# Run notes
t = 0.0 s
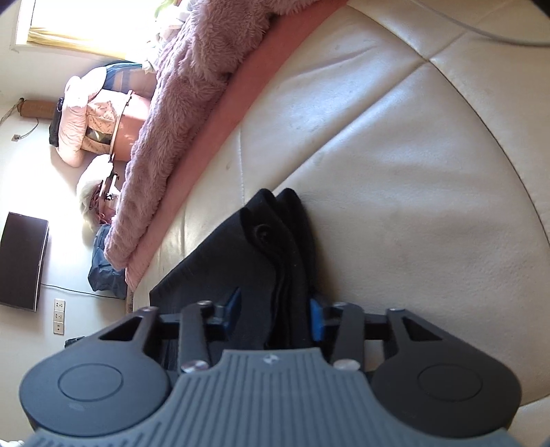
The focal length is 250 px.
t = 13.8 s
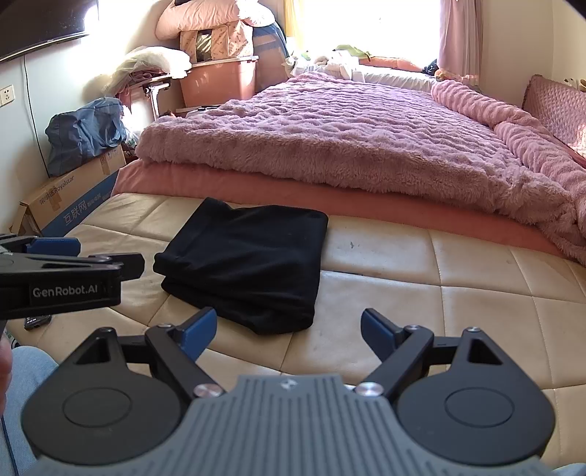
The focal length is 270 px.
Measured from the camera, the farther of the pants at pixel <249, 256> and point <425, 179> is point <425, 179>.
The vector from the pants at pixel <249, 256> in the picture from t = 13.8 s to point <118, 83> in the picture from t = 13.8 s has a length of 151 cm.
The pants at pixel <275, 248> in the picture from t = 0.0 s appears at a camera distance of 15 cm.
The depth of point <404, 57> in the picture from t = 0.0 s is 11 cm.
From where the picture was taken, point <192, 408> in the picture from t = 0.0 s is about 4 cm away.
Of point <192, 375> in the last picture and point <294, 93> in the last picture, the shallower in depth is point <192, 375> in the last picture.
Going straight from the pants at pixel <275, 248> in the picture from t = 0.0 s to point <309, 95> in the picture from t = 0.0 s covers 13 cm.
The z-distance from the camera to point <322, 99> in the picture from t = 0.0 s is 17 cm.
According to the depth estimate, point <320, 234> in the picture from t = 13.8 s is 40 cm from the camera.
